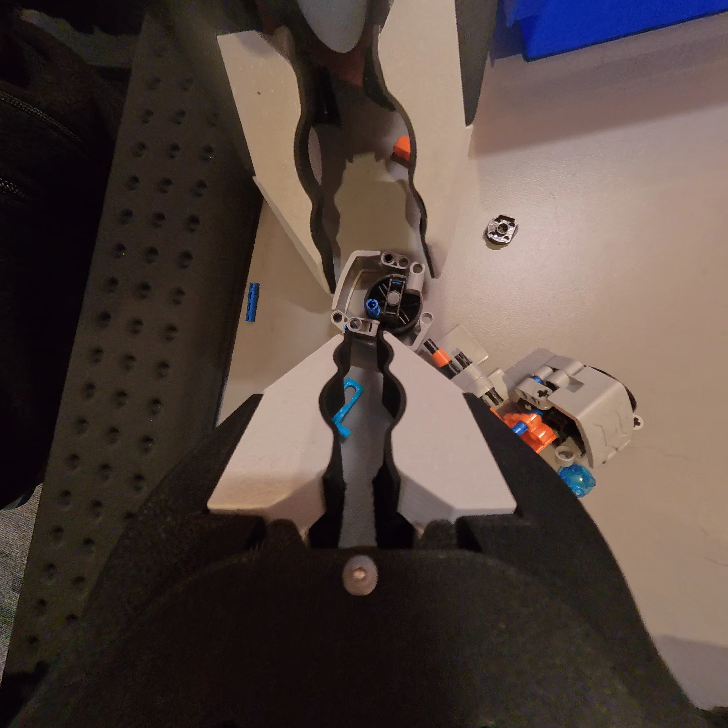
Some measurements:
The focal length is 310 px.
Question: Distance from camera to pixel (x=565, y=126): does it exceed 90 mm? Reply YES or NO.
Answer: YES

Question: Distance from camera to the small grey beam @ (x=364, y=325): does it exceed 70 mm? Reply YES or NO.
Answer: YES

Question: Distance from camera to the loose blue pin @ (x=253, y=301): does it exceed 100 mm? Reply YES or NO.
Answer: YES

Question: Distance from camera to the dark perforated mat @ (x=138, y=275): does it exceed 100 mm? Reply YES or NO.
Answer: YES

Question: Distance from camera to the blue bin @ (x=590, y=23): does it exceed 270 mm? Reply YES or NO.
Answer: NO

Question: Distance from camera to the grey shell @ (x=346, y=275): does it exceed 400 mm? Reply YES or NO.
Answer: NO

